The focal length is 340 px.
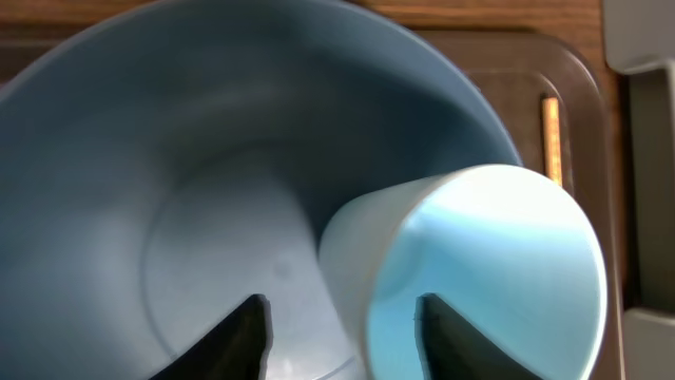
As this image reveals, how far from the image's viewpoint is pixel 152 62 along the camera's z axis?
108 mm

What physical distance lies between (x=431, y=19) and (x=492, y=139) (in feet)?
0.261

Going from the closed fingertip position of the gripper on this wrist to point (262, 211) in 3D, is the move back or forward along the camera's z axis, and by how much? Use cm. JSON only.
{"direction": "forward", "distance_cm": 5.9}

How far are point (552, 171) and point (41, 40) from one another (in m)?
0.249

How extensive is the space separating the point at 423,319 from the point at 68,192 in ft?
0.386

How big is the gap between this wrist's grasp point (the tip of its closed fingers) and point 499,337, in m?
0.062

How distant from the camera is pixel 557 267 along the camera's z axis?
10.7cm

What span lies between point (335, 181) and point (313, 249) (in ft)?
0.111

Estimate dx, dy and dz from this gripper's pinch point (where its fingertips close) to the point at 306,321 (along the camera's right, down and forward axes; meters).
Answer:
(-0.015, 0.028, 0.066)

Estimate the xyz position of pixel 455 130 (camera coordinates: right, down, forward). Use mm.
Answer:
(49, -26, 147)

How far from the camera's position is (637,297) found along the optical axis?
0.723 feet

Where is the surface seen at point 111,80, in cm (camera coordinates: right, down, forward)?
(-7.0, -3.4, 10.4)

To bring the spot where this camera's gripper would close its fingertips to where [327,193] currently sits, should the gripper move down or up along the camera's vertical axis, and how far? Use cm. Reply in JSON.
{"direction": "up", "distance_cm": 3.2}

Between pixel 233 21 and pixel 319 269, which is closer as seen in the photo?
pixel 233 21

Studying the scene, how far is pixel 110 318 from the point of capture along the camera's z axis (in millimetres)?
132

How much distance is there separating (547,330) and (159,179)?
0.491 ft

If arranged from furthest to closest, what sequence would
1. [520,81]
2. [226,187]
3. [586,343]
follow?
1. [520,81]
2. [226,187]
3. [586,343]

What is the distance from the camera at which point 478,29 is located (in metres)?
0.186

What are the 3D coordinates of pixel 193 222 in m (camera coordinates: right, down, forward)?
(-0.063, 0.014, 0.146)

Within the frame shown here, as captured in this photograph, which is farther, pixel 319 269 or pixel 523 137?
pixel 523 137

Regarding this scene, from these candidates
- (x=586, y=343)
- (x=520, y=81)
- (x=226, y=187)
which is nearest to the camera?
(x=586, y=343)

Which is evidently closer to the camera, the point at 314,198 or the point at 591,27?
the point at 314,198

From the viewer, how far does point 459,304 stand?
0.137m

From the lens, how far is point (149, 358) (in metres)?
0.143

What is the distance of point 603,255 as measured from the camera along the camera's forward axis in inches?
8.30

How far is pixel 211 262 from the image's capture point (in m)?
0.149

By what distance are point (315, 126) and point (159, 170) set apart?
67 mm
